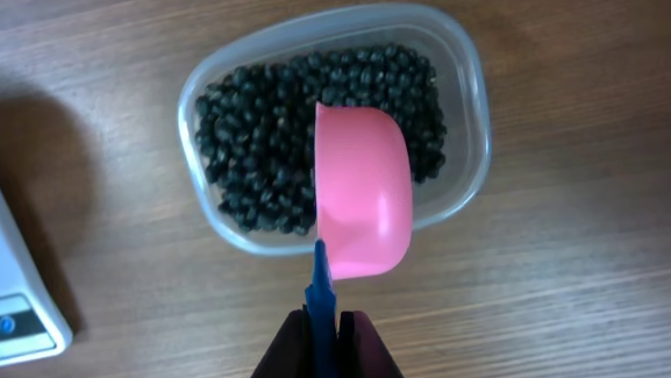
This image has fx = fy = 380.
Quick one: depth of the point at 613,92? In centimetres, please. Roughly is fine. -> Somewhere near 26cm.
Quick one: depth of the point at 70,90? In centimetres, please. Roughly is fine. -> Maybe 26cm.
What's the range from the camera to the point at 57,350? In centimetres, please. Roughly is fine. -> That's 30cm.
